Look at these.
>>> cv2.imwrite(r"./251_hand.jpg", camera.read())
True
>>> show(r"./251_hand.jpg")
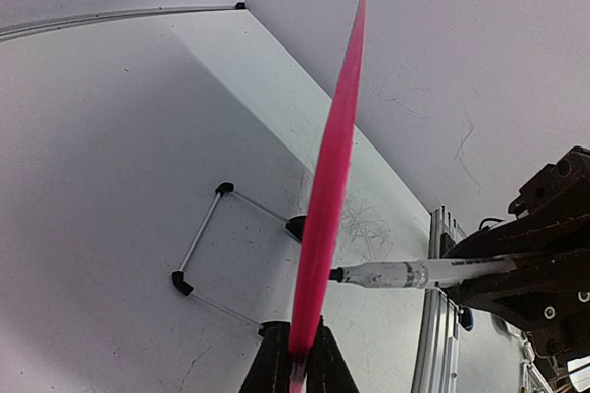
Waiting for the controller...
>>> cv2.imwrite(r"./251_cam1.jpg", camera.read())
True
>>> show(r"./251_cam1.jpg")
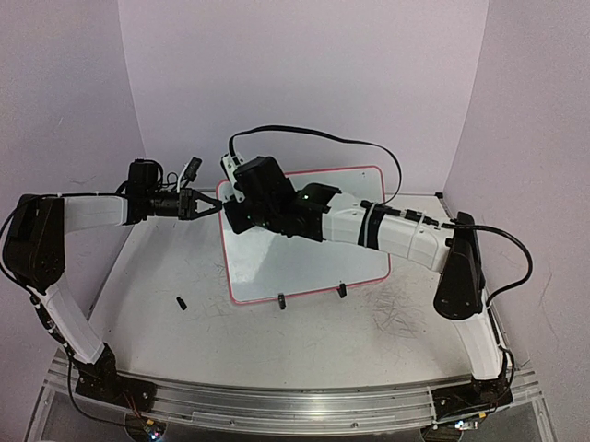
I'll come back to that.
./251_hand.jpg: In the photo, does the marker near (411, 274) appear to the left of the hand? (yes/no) No.
